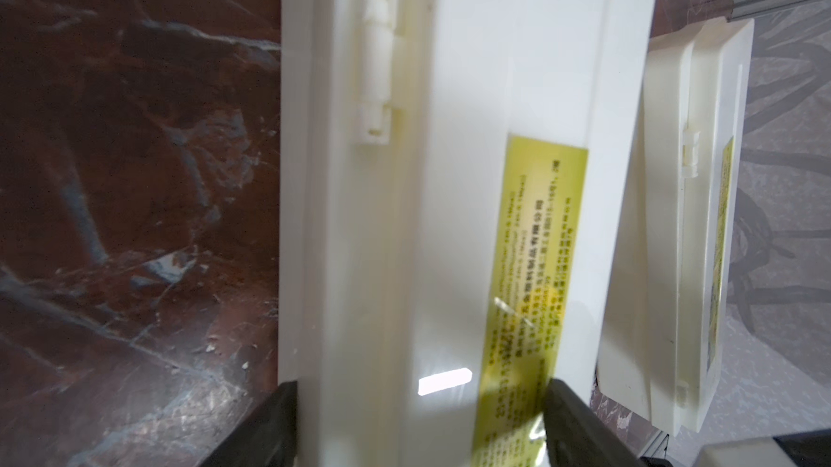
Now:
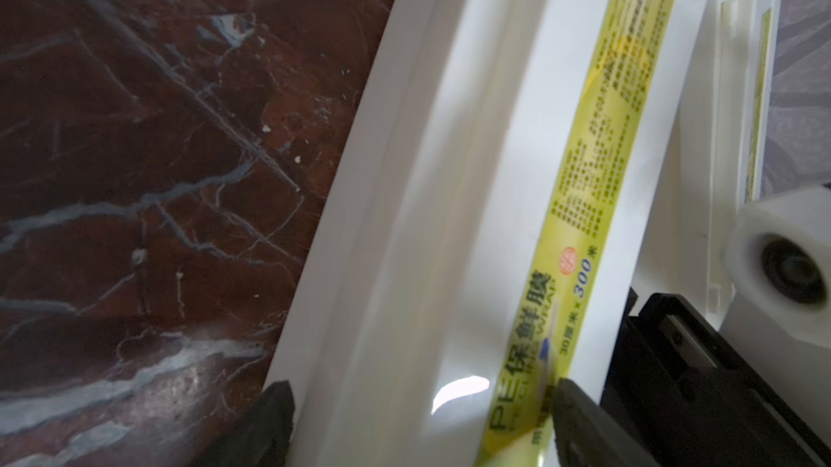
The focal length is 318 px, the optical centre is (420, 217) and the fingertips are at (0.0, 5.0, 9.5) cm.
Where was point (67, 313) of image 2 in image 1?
out of view
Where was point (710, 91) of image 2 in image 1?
[673, 219]
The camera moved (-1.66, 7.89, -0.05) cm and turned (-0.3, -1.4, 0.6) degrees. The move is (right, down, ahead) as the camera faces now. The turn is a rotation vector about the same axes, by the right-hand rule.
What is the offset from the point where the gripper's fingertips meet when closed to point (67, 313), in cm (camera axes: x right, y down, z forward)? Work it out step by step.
Match in image 1: out of view, so can't triangulate
Depth by eye ≈ 9.7 cm
Right of the camera ≈ -10.8 cm
Down from the camera ≈ 2.7 cm
From the fingertips = (right, down, depth) − fingertips = (-10.8, 2.7, 9.7) − (0.0, 5.0, 9.5) = (-10.8, -2.3, 0.2) cm
Between the fingers? no
